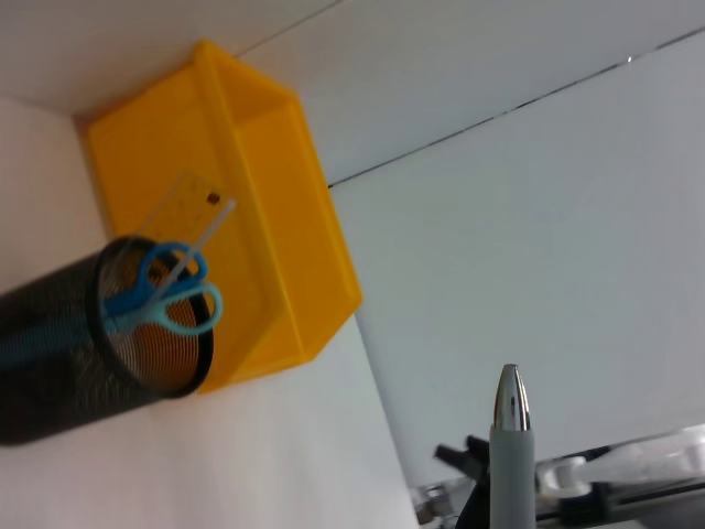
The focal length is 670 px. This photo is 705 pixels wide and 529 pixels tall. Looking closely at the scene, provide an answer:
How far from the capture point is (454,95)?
69.1cm

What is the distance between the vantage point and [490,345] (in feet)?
2.647

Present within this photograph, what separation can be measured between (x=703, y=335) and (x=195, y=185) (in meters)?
0.616

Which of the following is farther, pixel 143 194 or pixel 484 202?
pixel 484 202

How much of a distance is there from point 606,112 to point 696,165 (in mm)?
111

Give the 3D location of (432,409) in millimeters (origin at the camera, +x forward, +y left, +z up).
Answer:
(832, -108, -176)

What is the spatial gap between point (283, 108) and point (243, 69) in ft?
0.257

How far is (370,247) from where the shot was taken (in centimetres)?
86.7

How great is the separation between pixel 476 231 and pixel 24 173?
0.533 meters

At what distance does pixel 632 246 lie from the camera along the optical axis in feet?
2.459

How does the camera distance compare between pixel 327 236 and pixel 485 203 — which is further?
pixel 485 203

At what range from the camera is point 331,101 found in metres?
0.610

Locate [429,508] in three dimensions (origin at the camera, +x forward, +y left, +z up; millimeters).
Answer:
(1884, -235, -673)

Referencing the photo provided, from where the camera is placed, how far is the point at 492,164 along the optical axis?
31.87 inches

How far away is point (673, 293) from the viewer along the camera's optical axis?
73.3 cm

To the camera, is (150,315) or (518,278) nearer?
(150,315)

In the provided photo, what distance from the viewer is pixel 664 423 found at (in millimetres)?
738
